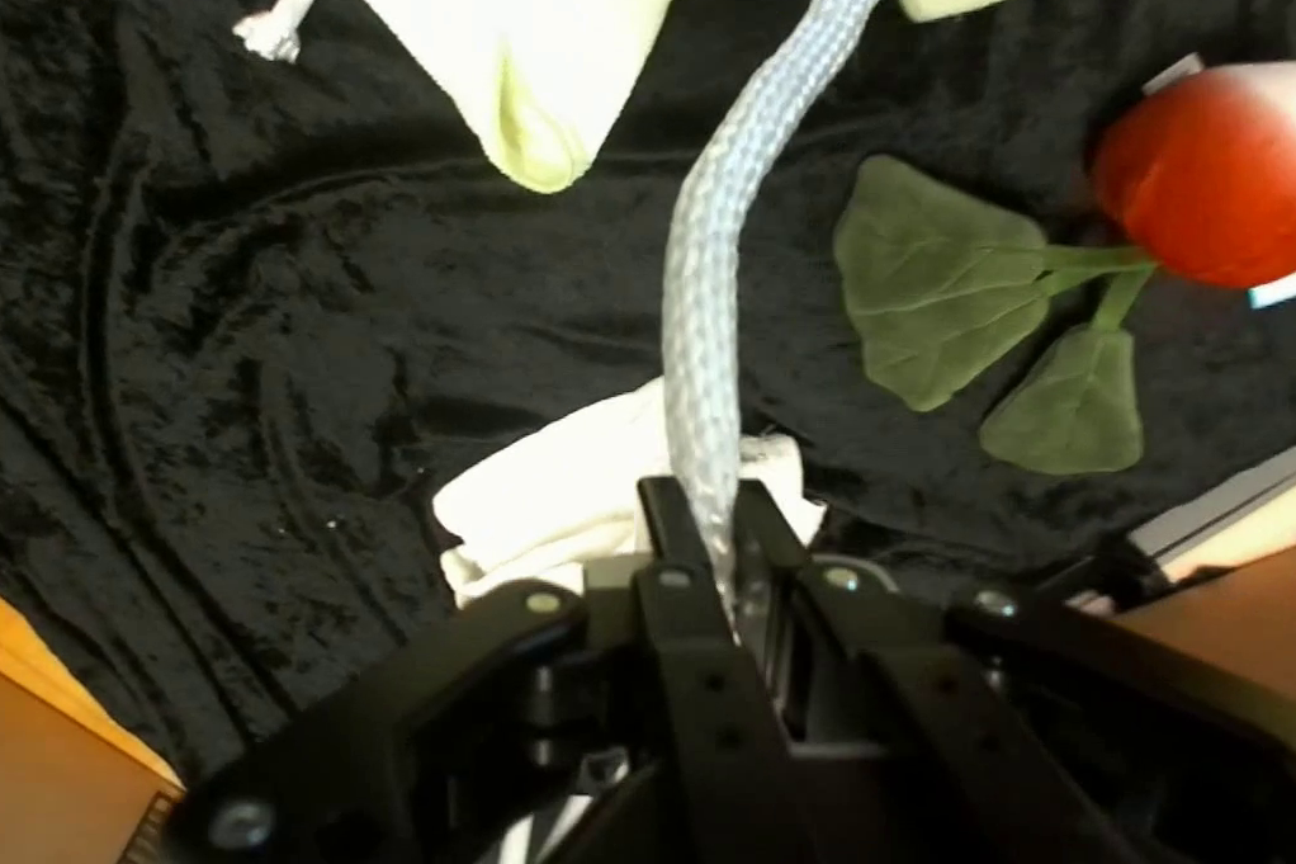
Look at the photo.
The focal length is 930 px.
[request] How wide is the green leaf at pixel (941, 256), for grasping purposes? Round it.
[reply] Around 9 centimeters.
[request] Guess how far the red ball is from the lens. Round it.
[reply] Around 32 centimeters.
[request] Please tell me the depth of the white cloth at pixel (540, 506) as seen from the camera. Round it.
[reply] Around 48 centimeters.
